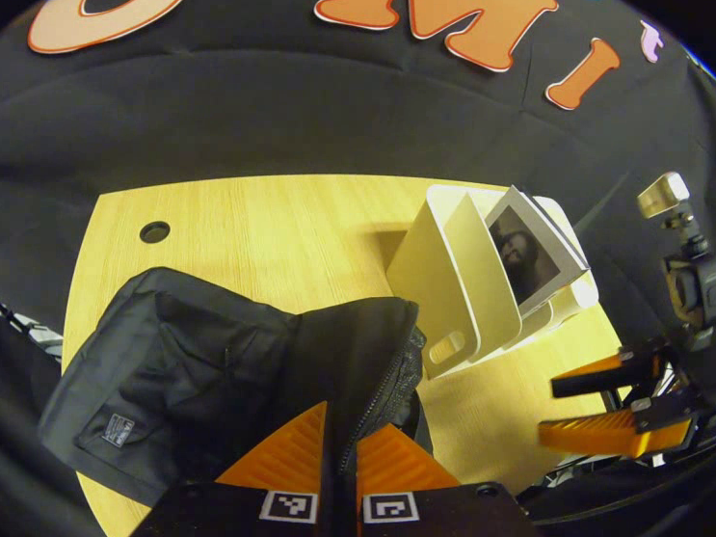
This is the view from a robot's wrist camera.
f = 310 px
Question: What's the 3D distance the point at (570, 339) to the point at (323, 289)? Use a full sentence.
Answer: The distance separating the point at (570, 339) and the point at (323, 289) is roughly 60.0 cm.

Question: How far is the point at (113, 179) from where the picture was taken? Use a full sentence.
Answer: The camera is separated from the point at (113, 179) by 48.1 cm.

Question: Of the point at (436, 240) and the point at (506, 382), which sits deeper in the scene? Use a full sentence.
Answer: Of the point at (436, 240) and the point at (506, 382), the more remote from the camera is the point at (506, 382).

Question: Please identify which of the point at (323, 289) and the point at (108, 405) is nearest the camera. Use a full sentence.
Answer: Of the point at (323, 289) and the point at (108, 405), the lower depth value goes to the point at (108, 405).

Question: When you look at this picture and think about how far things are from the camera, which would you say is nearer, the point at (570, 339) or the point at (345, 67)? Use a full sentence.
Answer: For the point at (570, 339) versus the point at (345, 67), closer to the camera is the point at (345, 67).

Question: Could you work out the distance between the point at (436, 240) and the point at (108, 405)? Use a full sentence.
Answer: Taking depth into account, the point at (436, 240) and the point at (108, 405) are 47.3 cm apart.

